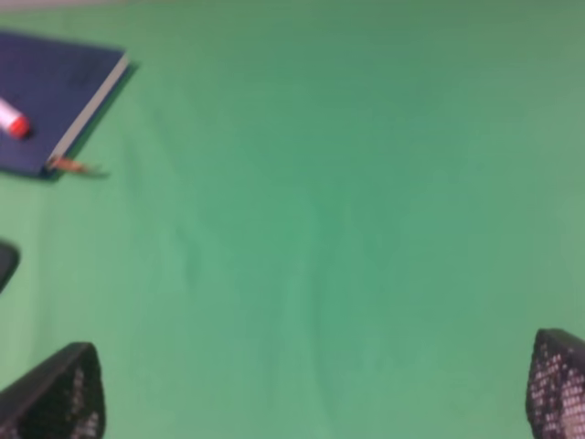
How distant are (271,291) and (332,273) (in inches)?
1.83

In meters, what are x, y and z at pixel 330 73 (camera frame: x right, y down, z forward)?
(0.039, -0.146, 0.538)

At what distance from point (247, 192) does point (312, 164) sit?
6.2 centimetres

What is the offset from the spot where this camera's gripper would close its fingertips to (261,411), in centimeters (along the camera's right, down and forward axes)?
(-2.3, 8.8, 23.0)

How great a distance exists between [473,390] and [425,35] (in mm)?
367

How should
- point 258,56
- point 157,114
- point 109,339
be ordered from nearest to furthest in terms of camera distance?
point 109,339 → point 157,114 → point 258,56

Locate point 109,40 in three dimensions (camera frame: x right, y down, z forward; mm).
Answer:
(-191, -192, 587)

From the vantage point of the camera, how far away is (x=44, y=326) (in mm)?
395

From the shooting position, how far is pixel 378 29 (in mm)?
574

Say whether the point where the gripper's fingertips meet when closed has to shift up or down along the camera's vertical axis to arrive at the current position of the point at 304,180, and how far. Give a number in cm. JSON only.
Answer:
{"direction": "up", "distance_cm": 6.6}

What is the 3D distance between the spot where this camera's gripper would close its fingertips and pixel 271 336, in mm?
265

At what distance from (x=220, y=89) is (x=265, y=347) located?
0.271 meters

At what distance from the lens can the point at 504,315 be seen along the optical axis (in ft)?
1.246

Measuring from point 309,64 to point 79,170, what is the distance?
241mm

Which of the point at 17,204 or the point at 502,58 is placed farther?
the point at 502,58

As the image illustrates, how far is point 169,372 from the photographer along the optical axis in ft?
1.208

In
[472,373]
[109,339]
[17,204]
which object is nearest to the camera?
[472,373]

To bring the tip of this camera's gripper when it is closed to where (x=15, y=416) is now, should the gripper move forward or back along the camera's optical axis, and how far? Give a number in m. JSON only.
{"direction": "back", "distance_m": 0.032}

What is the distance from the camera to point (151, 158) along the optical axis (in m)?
0.484

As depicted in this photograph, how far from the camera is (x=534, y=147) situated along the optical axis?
46.8 cm

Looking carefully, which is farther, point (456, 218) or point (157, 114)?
point (157, 114)

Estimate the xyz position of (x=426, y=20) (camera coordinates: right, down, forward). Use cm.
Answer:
(14.2, -21.1, 58.0)

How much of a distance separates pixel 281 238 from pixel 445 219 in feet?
0.420

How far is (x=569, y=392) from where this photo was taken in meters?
0.104

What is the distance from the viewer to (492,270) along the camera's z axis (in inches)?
15.77

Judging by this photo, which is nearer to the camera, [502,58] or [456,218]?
[456,218]

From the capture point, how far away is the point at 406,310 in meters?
0.386
